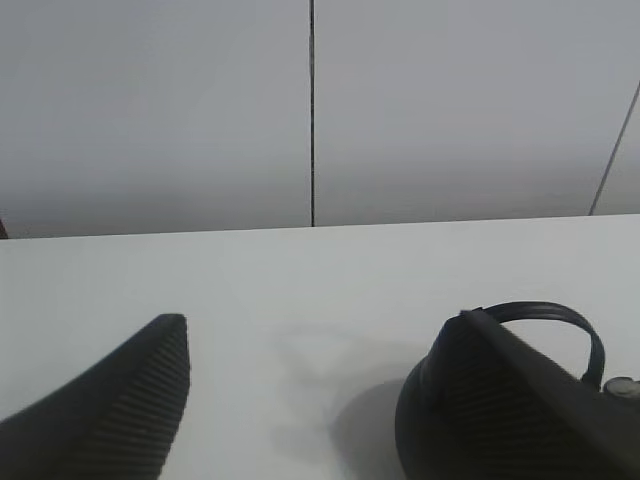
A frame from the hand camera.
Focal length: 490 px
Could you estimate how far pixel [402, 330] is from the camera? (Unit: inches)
about 17.7 inches
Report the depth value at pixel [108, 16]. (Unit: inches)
about 20.6 inches
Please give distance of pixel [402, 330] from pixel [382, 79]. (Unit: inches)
about 11.9 inches
